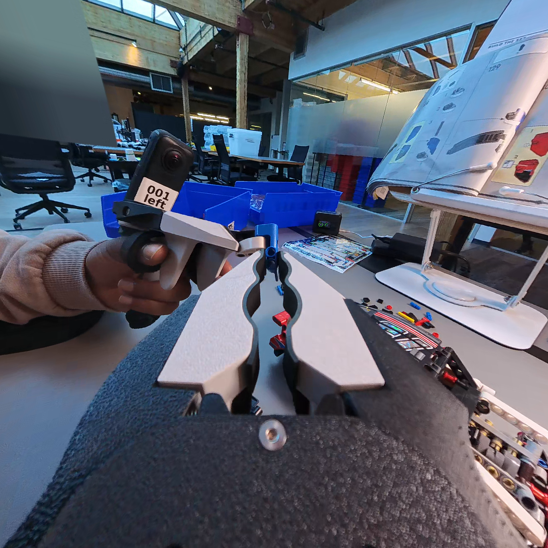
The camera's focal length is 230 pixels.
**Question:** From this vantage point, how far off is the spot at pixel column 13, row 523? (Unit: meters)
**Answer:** ~0.13 metres

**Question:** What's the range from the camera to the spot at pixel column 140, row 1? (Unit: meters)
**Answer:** ~4.88 metres

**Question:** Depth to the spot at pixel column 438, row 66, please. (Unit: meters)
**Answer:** ~3.22 metres

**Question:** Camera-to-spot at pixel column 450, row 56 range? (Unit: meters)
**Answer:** ~3.09 metres

